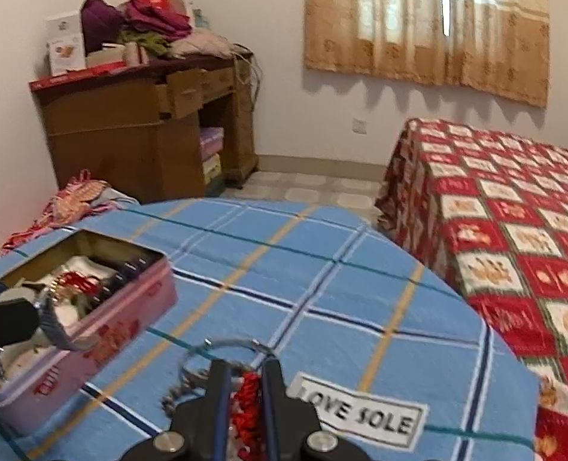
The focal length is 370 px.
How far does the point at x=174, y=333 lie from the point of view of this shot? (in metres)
About 0.288 m

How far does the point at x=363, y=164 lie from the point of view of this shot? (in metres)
About 2.292 m

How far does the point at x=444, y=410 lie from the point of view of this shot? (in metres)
About 0.198 m

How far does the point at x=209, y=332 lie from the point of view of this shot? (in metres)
About 0.289 m

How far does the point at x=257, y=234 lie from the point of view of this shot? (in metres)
About 0.416 m

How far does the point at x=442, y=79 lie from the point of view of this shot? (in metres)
About 1.833 m

